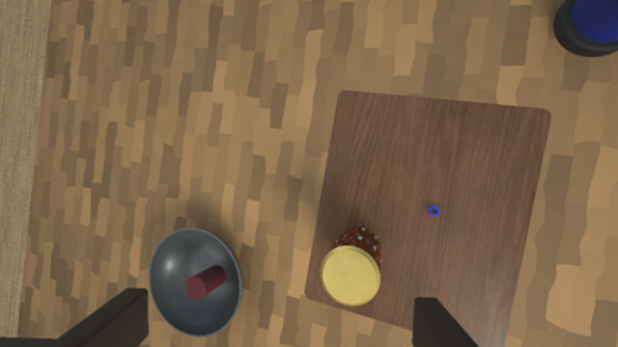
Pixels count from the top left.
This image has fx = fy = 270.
For the fingers to point straight at the spot at [482, 131], how much horizontal and vertical travel is needed? Measure in metres. Answer in JSON. Positive means right and down.
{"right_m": 0.246, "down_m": -0.096}
From the tips of the fingers, how far is it to the cylinder near [205, 281]? Measure in metres. Answer in JSON.
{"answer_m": 0.358}
Should the jaws be shifted right to match up with the can near [352, 267]? Answer in JSON.
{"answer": true}
